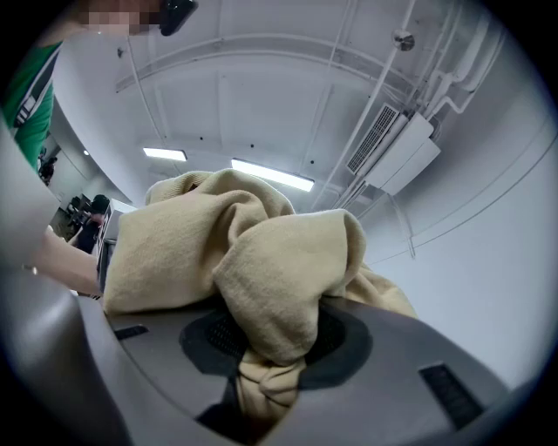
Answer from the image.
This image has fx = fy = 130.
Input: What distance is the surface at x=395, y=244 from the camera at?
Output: 139.2 cm
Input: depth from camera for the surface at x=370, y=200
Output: 200.9 cm
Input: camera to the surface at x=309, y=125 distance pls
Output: 153.9 cm
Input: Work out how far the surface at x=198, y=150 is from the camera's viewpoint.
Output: 202.0 cm
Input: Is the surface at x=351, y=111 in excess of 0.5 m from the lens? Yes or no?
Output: yes
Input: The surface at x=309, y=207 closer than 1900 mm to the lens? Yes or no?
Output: no
